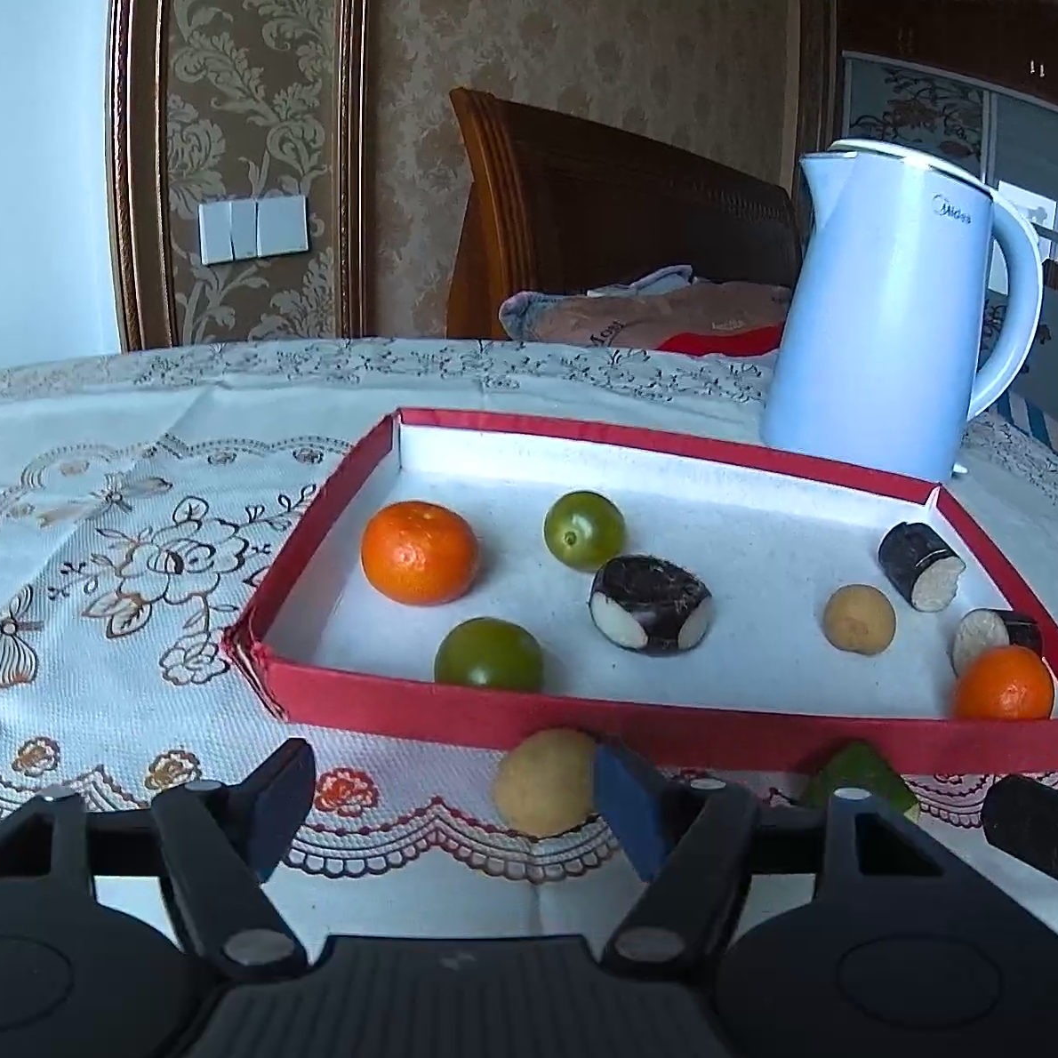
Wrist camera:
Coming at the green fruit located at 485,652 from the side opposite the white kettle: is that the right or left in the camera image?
Left
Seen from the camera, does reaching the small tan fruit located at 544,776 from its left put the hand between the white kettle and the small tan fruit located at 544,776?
No
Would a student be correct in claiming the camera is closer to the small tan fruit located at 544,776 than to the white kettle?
Yes
